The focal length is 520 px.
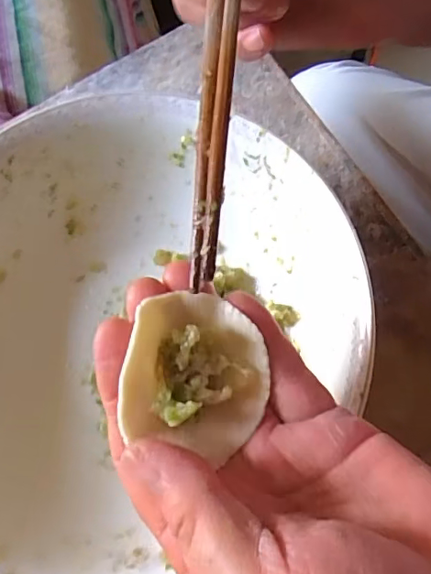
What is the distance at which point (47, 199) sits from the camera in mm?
292

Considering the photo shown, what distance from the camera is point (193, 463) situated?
0.15 metres

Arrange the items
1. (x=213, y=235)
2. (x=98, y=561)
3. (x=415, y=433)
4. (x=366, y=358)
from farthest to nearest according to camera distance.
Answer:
1. (x=415, y=433)
2. (x=98, y=561)
3. (x=366, y=358)
4. (x=213, y=235)

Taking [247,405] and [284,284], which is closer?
[247,405]

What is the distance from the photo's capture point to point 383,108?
0.41 meters

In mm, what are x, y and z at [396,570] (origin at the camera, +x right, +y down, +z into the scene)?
(46, 70, 134)

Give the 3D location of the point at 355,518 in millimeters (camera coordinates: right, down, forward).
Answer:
(43, 68, 161)

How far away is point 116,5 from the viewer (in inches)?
21.05

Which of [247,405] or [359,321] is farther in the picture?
[359,321]

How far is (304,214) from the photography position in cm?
24.4

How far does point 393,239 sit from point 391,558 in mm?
190

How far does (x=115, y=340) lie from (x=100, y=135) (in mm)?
140

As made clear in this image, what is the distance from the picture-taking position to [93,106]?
261 millimetres

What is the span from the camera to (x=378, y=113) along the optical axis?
1.344 feet

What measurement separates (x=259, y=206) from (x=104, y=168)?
8.9cm

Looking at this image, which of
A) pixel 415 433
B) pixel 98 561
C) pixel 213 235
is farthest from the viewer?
pixel 415 433

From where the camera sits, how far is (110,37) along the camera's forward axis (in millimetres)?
502

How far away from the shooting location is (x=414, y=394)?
0.27 m

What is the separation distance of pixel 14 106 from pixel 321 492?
0.39m

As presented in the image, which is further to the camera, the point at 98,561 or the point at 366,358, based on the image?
the point at 98,561

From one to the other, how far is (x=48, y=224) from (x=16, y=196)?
0.076 ft

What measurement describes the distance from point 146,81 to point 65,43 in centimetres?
16.6

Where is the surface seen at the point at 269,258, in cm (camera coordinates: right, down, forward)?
(2.9, -1.6, 27.5)
